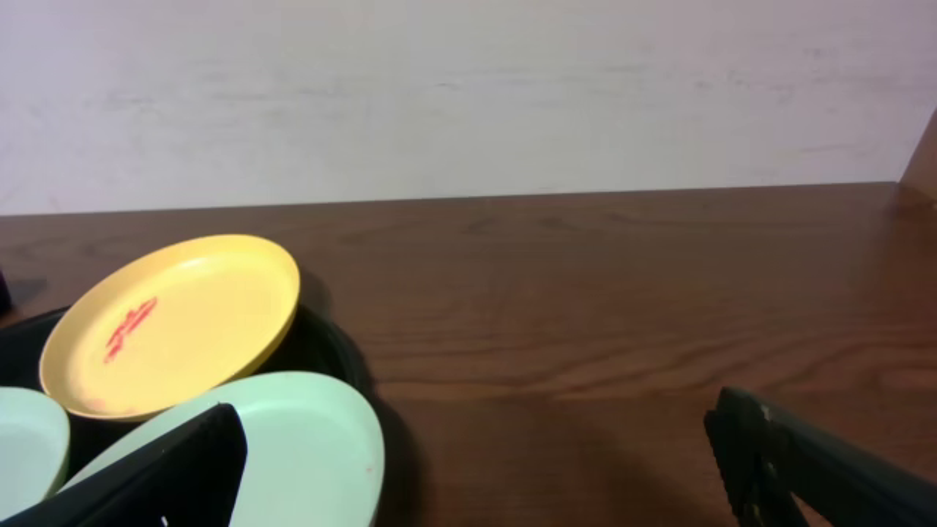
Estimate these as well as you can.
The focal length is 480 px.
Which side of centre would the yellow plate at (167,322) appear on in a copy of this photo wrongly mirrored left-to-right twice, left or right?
left

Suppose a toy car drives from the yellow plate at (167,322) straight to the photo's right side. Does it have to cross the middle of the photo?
yes

